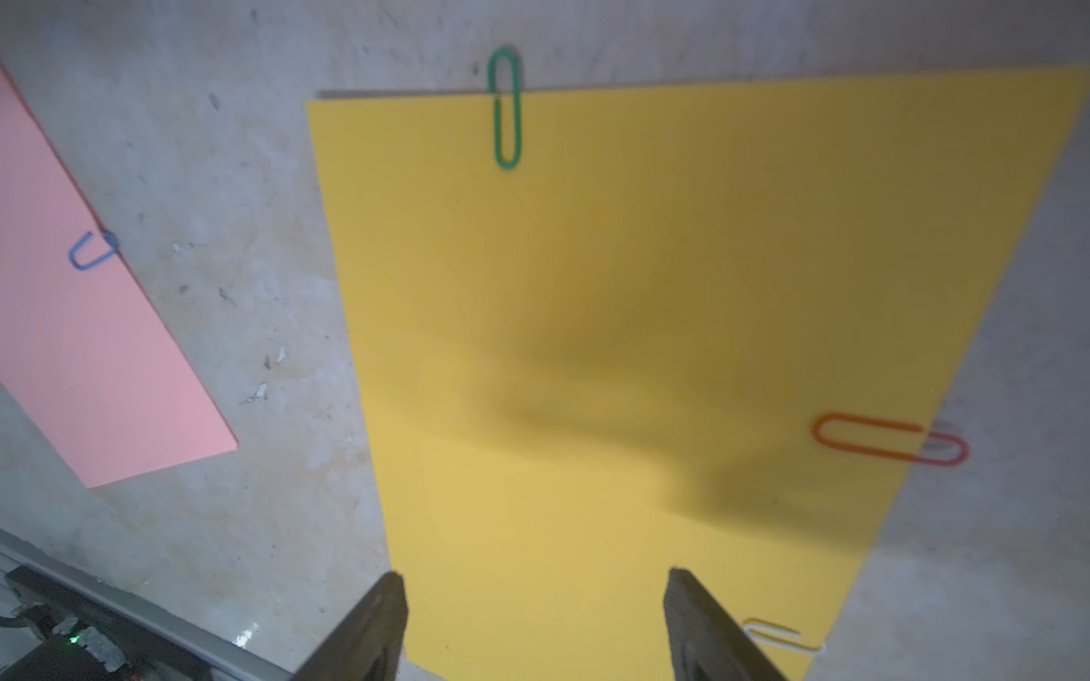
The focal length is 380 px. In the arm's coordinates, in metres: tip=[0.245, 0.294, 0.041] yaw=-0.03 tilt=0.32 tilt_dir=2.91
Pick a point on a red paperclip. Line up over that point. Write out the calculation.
Red paperclip: at (891, 440)
Spot straight below the gripper: (568, 502)
Error right in the picture ~ 0.073 m
Error up in the picture ~ 0.035 m
Picture right, in the arm's axes = (cos(yaw), sin(yaw)) = (cos(-0.03), sin(-0.03)) = (1.000, -0.030)
Picture up, in the arm's axes = (-sin(yaw), cos(yaw)) = (0.030, 1.000)
Move = error right * picture right + error up * picture up = 0.073 * (1.000, -0.030) + 0.035 * (0.030, 1.000) = (0.074, 0.033) m
Goal = tip + move = (0.245, 0.294) + (0.074, 0.033) = (0.319, 0.327) m
Distance to move = sqrt(0.074**2 + 0.033**2) = 0.081 m
Lined up to begin with (within 0.02 m)? 0.081 >= 0.02, so no
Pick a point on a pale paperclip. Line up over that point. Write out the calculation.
Pale paperclip: at (770, 634)
Spot straight below the gripper: (568, 502)
Error right in the picture ~ 0.063 m
Error up in the picture ~ -0.032 m
Picture right, in the arm's axes = (cos(yaw), sin(yaw)) = (cos(-0.03), sin(-0.03)) = (1.000, -0.030)
Picture up, in the arm's axes = (-sin(yaw), cos(yaw)) = (0.030, 1.000)
Move = error right * picture right + error up * picture up = 0.063 * (1.000, -0.030) + (-0.032) * (0.030, 1.000) = (0.062, -0.034) m
Goal = tip + move = (0.245, 0.294) + (0.062, -0.034) = (0.307, 0.260) m
Distance to move = sqrt(0.062**2 + (-0.034)**2) = 0.071 m
Lined up to begin with (within 0.02 m)? 0.071 >= 0.02, so no
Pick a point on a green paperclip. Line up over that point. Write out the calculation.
Green paperclip: at (504, 113)
Spot straight below the gripper: (568, 502)
Error right in the picture ~ -0.017 m
Error up in the picture ~ 0.098 m
Picture right, in the arm's axes = (cos(yaw), sin(yaw)) = (cos(-0.03), sin(-0.03)) = (1.000, -0.030)
Picture up, in the arm's axes = (-sin(yaw), cos(yaw)) = (0.030, 1.000)
Move = error right * picture right + error up * picture up = -0.017 * (1.000, -0.030) + 0.098 * (0.030, 1.000) = (-0.014, 0.099) m
Goal = tip + move = (0.245, 0.294) + (-0.014, 0.099) = (0.231, 0.393) m
Distance to move = sqrt((-0.014)**2 + 0.099**2) = 0.100 m
Lined up to begin with (within 0.02 m)? 0.100 >= 0.02, so no
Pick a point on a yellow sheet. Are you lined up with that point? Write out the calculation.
Yellow sheet: at (590, 296)
Spot straight below the gripper: (568, 502)
Error right in the picture ~ 0.003 m
Error up in the picture ~ 0.061 m
Picture right, in the arm's axes = (cos(yaw), sin(yaw)) = (cos(-0.03), sin(-0.03)) = (1.000, -0.030)
Picture up, in the arm's axes = (-sin(yaw), cos(yaw)) = (0.030, 1.000)
Move = error right * picture right + error up * picture up = 0.003 * (1.000, -0.030) + 0.061 * (0.030, 1.000) = (0.005, 0.061) m
Goal = tip + move = (0.245, 0.294) + (0.005, 0.061) = (0.250, 0.355) m
Distance to move = sqrt(0.005**2 + 0.061**2) = 0.061 m
Lined up (within 0.02 m)? 0.061 >= 0.02, so no
